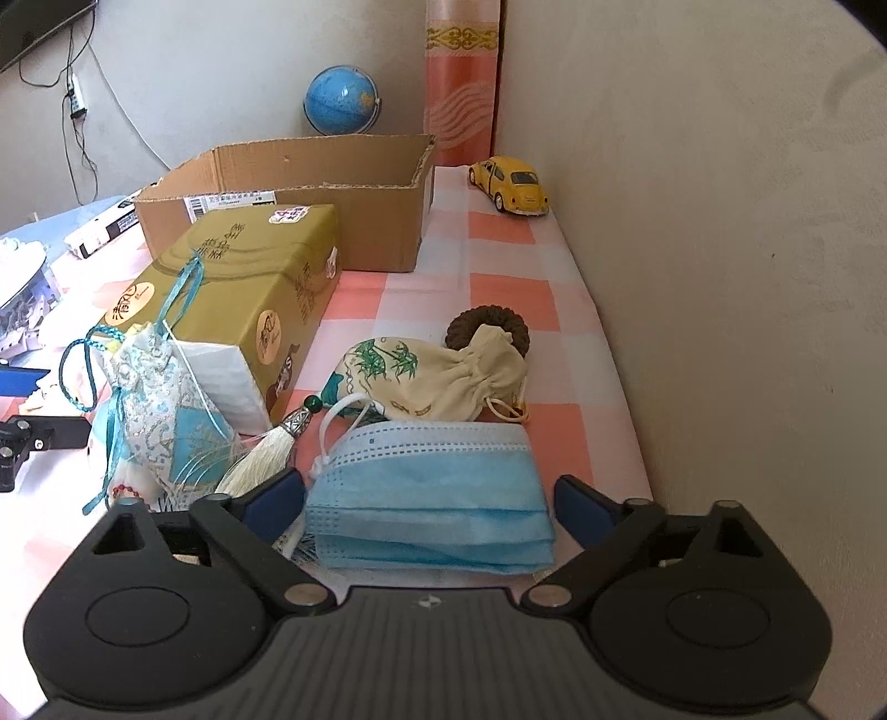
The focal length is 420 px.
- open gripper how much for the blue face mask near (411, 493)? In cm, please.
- approximately 4.8 centimetres
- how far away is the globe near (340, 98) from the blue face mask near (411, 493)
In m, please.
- approximately 1.083 metres
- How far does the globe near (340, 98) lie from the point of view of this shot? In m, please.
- approximately 0.866 metres
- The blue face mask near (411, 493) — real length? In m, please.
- approximately 0.073 metres
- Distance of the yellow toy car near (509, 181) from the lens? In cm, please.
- approximately 34.4 centimetres
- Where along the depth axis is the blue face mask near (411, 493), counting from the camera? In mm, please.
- approximately 121 millimetres
